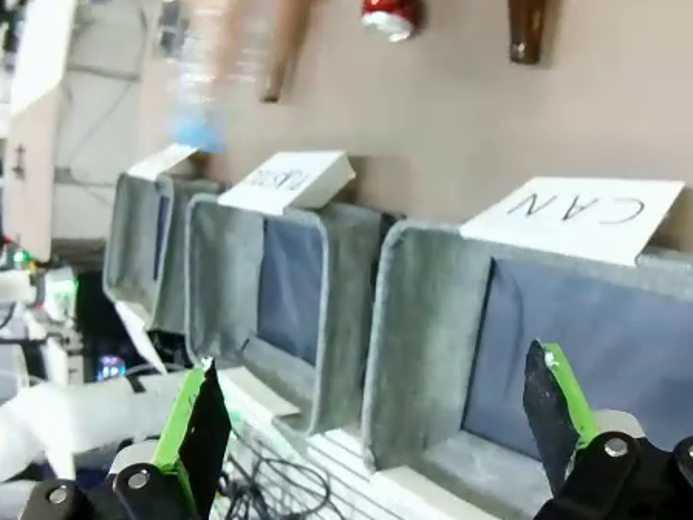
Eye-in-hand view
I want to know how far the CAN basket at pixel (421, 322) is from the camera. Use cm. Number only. 48.0
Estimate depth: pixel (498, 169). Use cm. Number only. 47.2
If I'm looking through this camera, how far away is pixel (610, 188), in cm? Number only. 35.5
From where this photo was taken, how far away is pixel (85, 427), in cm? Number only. 83.7
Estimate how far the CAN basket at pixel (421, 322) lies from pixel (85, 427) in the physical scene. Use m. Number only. 0.650
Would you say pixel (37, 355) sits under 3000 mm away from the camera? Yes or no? yes
